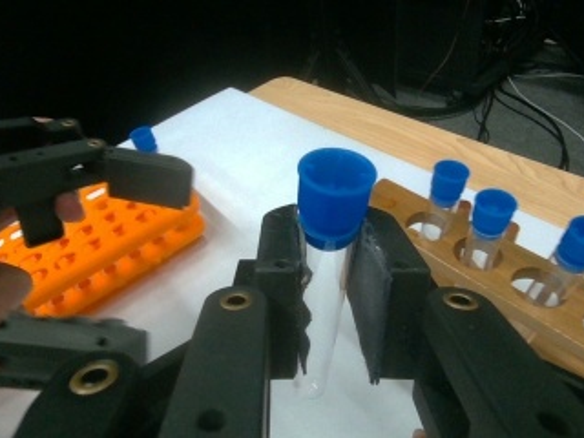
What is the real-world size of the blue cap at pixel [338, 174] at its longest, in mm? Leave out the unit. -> 19
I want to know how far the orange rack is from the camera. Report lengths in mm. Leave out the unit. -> 308
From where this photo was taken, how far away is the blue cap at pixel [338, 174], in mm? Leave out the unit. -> 72
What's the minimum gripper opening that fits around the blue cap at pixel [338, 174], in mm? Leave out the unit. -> 12
